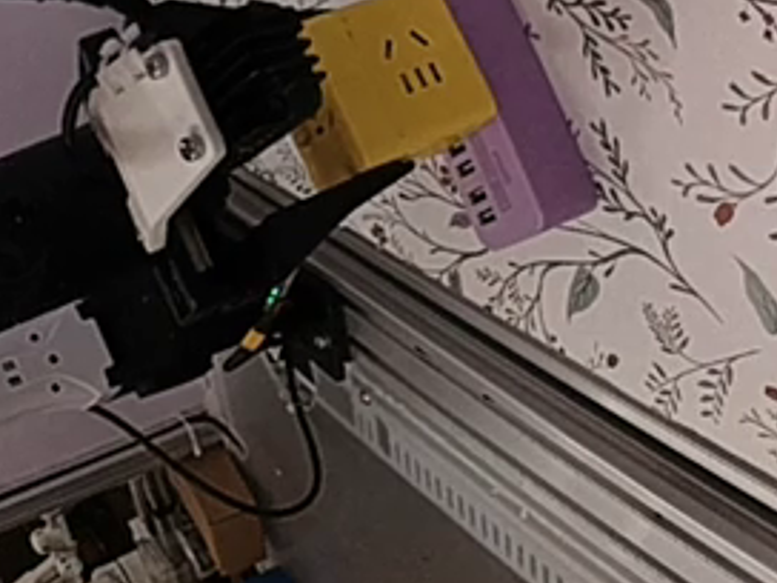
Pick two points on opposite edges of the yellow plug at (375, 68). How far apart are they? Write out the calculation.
Physical size ≈ 5.9 cm
Edges: (354, 7), (406, 158)
Size in pixels = √((406 - 354)² + (158 - 7)²) = 160 px
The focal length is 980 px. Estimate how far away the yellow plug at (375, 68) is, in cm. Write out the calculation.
Depth = focal length · physical size / size in pixels = 980 · 5.9 / 160 = 36.1 cm
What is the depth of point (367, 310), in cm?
59.7
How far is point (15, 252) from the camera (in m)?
0.304
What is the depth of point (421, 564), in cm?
64.4
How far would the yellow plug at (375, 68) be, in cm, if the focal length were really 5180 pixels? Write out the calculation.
Depth = focal length · physical size / size in pixels = 5180 · 5.9 / 160 = 191.0 cm
